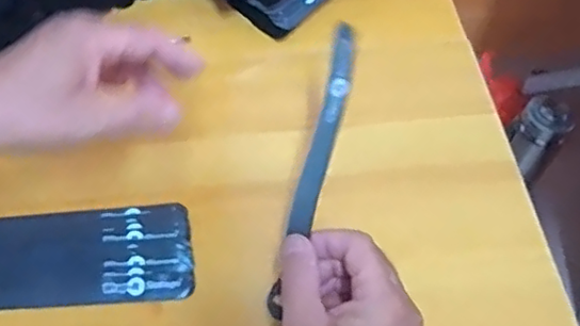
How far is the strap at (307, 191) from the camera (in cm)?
42.7
